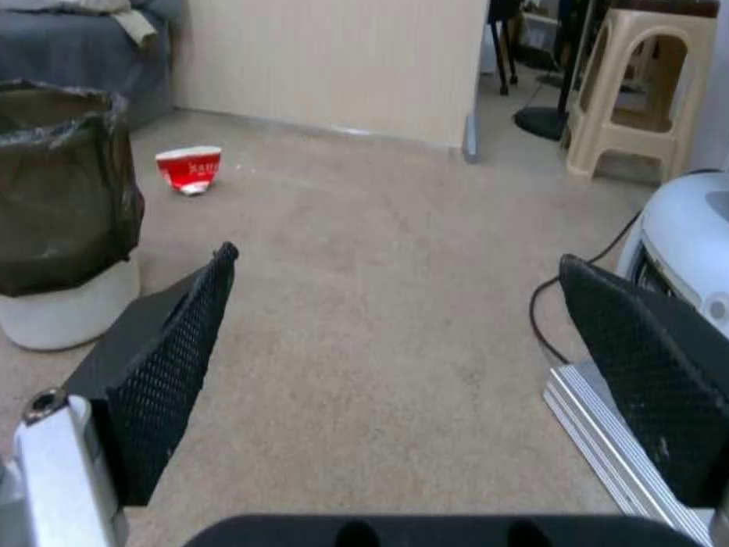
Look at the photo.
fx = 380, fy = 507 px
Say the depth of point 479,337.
Approximately 654 millimetres.
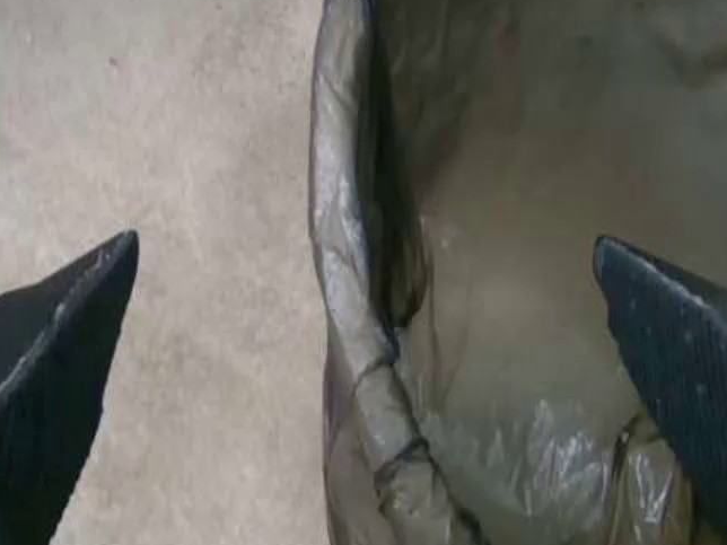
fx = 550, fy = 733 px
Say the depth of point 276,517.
Approximately 311 millimetres.
